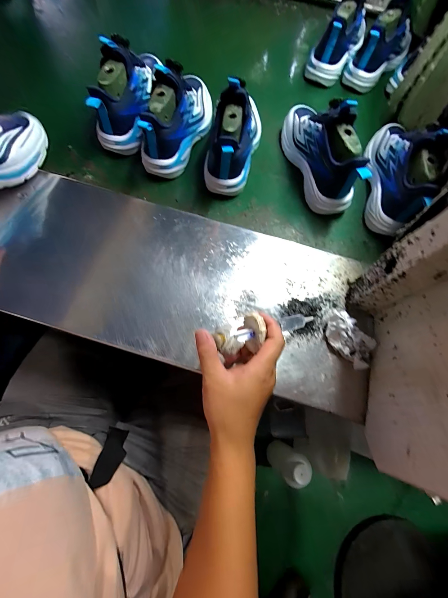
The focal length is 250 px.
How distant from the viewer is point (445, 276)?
0.255m

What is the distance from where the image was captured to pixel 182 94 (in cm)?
41.4

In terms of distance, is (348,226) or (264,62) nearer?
(348,226)

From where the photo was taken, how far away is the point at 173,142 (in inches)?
16.82

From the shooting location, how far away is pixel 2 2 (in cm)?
68.5

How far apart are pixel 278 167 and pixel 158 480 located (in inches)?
23.75

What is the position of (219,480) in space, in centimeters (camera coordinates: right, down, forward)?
(-0.4, 16.9, 23.7)

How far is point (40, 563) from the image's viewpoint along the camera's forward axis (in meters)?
0.156

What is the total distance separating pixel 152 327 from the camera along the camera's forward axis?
1.139ft

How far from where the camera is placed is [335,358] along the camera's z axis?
35.1 centimetres

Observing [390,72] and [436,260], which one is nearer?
[436,260]

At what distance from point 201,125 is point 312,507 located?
1.198 m

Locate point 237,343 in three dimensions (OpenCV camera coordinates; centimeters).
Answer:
(1.5, 4.9, 27.9)

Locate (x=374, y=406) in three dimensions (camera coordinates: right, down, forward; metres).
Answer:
(0.184, 0.131, 0.309)

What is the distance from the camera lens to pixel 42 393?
474mm

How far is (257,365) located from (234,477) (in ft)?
0.341

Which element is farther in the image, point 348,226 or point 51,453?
point 348,226

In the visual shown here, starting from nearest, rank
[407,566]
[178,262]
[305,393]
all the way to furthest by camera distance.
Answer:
[305,393]
[178,262]
[407,566]

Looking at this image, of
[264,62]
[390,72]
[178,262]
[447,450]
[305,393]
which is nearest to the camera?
[447,450]

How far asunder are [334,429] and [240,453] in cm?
68.9

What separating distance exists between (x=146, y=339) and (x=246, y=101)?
1.288ft

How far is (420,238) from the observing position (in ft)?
0.845

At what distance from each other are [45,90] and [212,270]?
101.2 cm
